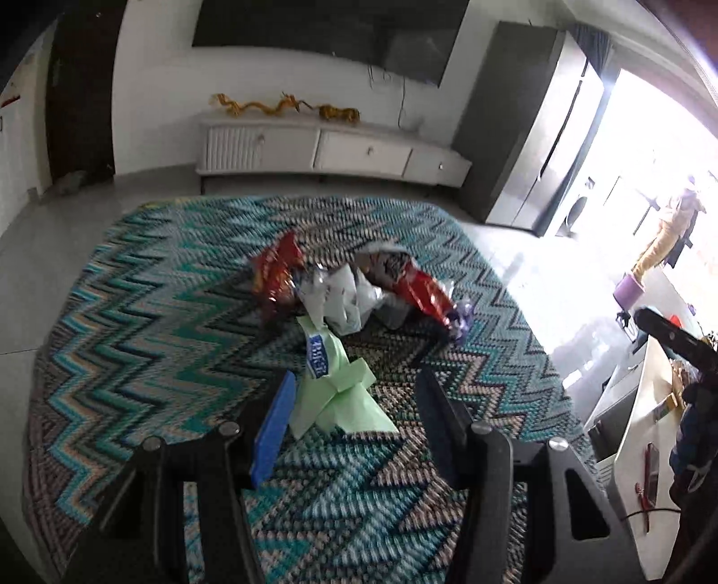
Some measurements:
**Question:** Locate a zigzag teal rug with one point.
**Answer:** (148, 323)

**Question:** At which pixel can you see a pale green wrapper, and how far away, in millimetres?
**Answer:** (337, 395), 177 mm

**Question:** What's the range from the camera to pixel (318, 251)?
**Answer:** Pixel (318, 251) has a depth from the camera of 322 mm.

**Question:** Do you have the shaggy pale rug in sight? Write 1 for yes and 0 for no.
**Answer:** 0

